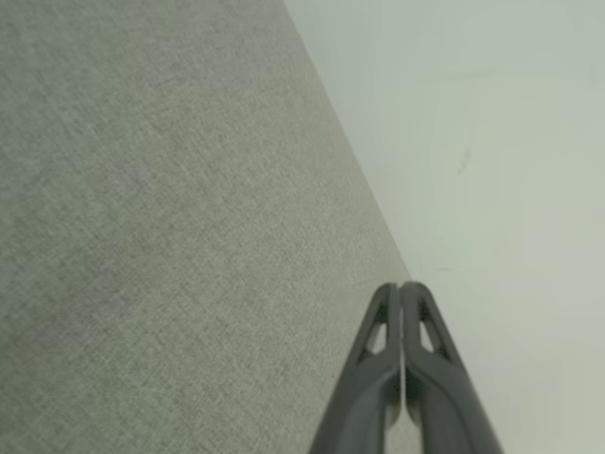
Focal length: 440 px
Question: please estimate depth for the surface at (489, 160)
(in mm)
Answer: 553

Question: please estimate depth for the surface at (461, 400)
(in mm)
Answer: 65

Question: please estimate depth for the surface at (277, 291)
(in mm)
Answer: 217

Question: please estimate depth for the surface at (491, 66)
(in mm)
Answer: 494

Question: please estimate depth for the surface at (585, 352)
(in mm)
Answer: 639

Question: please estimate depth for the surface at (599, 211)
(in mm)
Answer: 530

